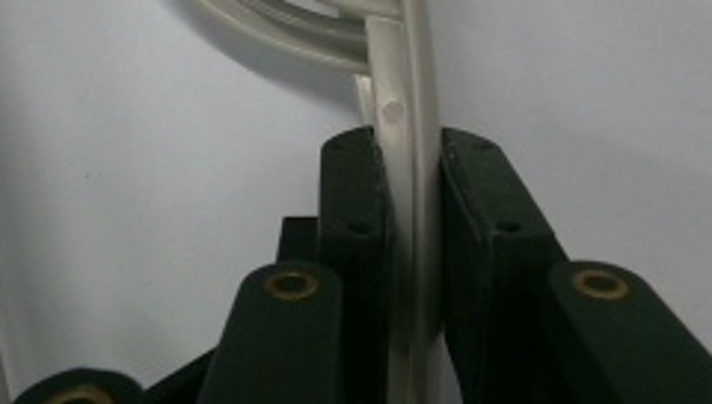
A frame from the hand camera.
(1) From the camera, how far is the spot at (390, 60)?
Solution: 9.5 cm
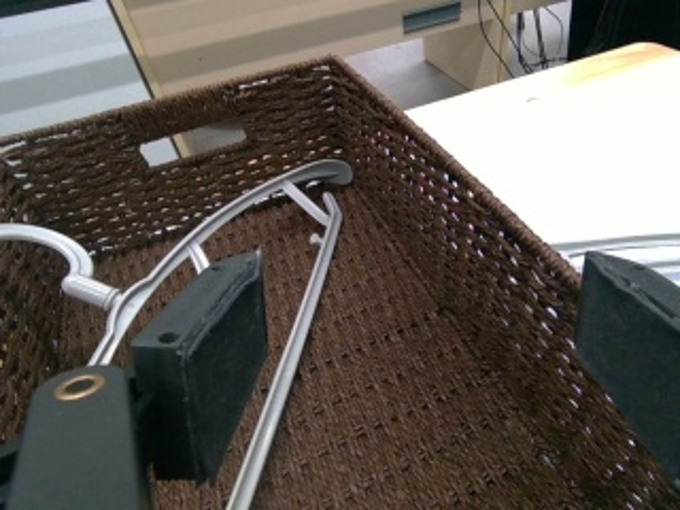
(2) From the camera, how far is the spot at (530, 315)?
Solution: 20.3 cm
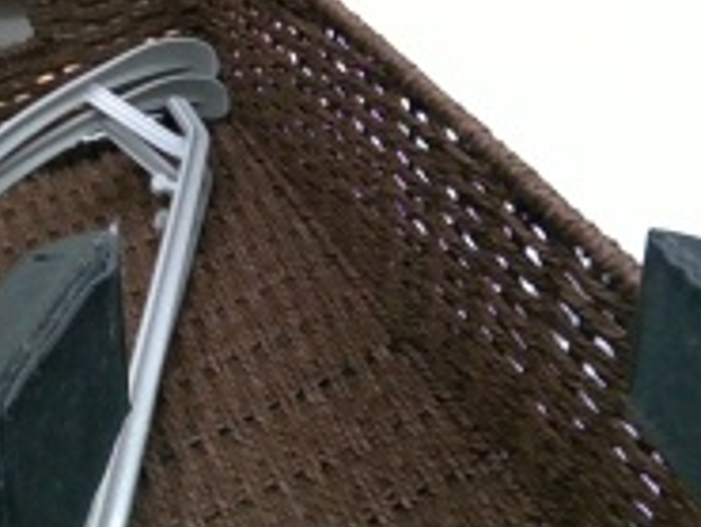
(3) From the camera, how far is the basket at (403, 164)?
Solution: 25.6 cm
